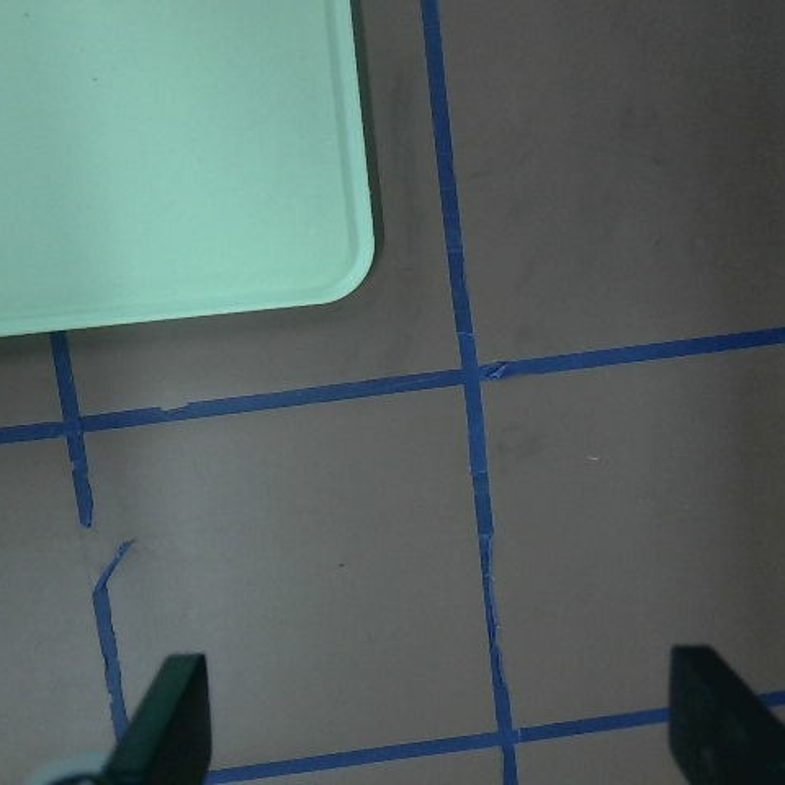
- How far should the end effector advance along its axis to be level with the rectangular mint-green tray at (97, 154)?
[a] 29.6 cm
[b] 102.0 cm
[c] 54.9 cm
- a
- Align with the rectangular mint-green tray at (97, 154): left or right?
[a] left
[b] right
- a
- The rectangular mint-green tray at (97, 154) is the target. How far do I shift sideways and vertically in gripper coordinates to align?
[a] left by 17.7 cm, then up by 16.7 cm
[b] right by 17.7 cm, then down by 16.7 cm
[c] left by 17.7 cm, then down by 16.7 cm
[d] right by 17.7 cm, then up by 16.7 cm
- a
